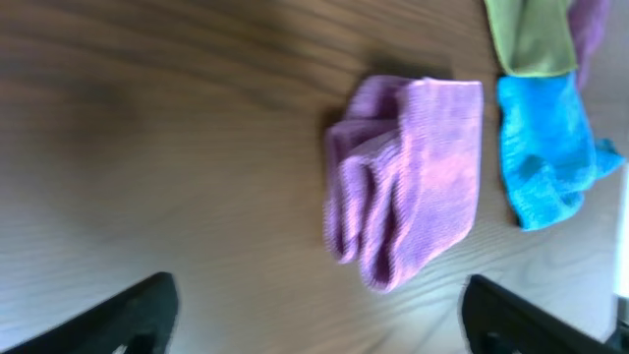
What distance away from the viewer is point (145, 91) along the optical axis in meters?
0.15

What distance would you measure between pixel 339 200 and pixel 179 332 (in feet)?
0.39

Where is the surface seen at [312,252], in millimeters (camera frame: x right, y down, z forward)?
(-3, 50, 217)

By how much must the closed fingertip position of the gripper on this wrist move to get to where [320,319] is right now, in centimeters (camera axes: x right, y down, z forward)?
(0.4, 6.7, 13.1)

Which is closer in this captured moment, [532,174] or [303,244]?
[303,244]

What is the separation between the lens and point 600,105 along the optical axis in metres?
0.56

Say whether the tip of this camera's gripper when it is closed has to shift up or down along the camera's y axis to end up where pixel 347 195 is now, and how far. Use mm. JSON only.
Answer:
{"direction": "up", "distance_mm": 23}

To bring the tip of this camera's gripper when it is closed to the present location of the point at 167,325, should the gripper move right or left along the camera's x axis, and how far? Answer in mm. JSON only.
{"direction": "left", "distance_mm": 42}

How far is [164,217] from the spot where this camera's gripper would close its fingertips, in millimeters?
102

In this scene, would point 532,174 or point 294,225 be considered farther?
point 532,174

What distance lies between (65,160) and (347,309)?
0.20m

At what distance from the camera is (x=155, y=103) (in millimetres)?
155

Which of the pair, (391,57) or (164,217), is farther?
(391,57)

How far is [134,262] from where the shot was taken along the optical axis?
155mm

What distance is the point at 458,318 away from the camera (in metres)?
0.33

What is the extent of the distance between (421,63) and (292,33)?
4.98 inches

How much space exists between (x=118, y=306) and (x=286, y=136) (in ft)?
0.47

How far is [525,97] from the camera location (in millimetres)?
348

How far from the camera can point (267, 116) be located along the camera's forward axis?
19.1 cm

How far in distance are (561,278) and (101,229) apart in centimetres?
63.0

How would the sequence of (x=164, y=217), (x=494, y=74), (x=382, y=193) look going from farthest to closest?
(x=494, y=74), (x=382, y=193), (x=164, y=217)

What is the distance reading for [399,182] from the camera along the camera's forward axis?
19.5cm

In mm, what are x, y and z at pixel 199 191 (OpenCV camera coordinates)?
(-63, 7, 171)

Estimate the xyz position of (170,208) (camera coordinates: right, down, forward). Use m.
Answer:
(-0.075, 0.016, 0.163)

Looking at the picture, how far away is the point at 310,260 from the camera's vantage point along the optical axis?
0.22 m

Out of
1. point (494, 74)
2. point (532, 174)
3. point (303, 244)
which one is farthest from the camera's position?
point (532, 174)

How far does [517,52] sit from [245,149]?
324mm
